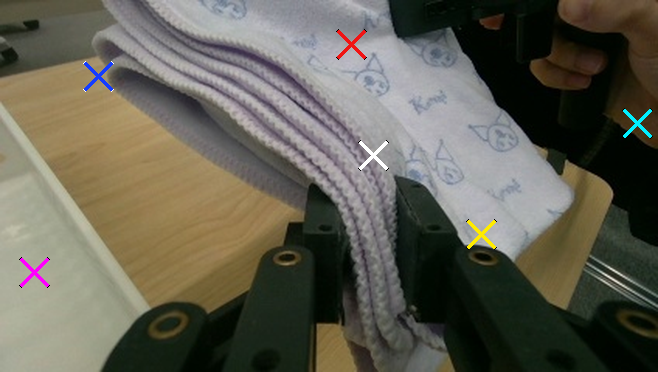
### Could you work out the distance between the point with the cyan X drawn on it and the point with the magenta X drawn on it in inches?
Around 16.5 inches.

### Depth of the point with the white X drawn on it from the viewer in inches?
It's about 3.8 inches away.

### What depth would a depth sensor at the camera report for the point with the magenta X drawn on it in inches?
It's 9.3 inches away.

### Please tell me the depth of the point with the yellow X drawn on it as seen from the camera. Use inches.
Roughly 5.6 inches from the viewpoint.

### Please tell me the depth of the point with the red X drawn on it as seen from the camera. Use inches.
Maybe 7.2 inches.

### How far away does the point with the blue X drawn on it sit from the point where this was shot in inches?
Estimated at 16.6 inches.

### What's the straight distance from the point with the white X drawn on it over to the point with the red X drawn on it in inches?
It's about 4.3 inches.

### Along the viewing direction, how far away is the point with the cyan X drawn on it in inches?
Looks like 8.5 inches.

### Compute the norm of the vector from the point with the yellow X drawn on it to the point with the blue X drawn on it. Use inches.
Looks like 18.8 inches.

